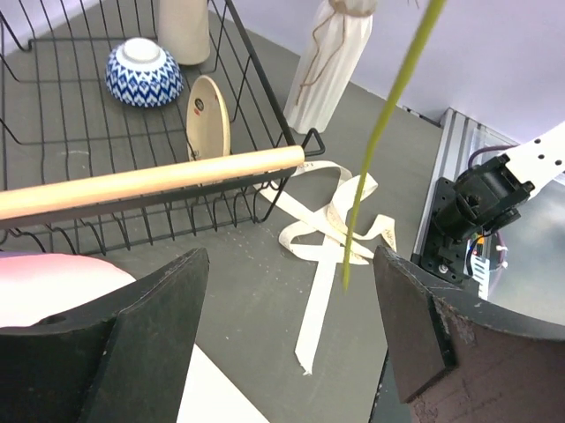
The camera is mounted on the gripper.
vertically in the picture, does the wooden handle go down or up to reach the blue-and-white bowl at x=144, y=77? up
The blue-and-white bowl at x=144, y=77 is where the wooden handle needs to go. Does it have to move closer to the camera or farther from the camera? farther
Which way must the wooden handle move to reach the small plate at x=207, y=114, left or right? right
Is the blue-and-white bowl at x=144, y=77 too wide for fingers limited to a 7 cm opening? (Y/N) Y
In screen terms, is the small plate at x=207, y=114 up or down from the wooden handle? up
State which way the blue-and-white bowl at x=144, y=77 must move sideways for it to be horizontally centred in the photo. right
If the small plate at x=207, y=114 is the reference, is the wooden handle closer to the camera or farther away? closer
